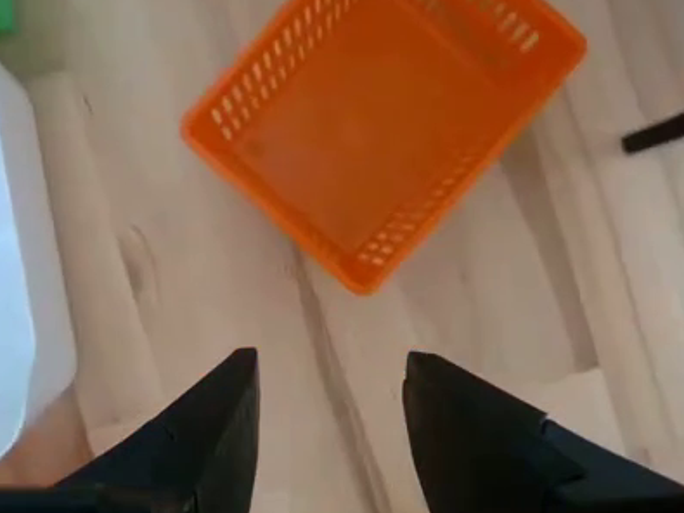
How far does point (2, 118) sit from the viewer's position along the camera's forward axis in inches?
9.38

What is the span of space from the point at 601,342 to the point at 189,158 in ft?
0.801

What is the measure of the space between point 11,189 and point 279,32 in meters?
0.137

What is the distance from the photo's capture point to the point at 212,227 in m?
0.295

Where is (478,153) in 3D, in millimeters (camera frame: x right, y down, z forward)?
(62, -47, 265)

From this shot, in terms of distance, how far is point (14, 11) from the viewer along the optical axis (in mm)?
286

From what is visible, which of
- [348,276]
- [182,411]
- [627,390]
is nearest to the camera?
[182,411]

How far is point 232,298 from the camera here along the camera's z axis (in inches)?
11.64

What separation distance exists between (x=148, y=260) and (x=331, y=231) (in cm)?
9.9

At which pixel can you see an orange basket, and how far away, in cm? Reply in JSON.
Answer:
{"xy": [387, 113], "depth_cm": 30.8}

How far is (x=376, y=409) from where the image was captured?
0.303 meters

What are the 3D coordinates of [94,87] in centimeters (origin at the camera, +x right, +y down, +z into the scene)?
(-13.2, -9.0, 29.0)

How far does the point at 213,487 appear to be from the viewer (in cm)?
6.2

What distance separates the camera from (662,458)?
1.052 feet

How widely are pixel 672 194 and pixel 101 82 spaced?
31.6 centimetres

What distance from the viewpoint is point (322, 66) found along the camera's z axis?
30.3 cm

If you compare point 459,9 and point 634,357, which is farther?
point 634,357

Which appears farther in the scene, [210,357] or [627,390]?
[627,390]
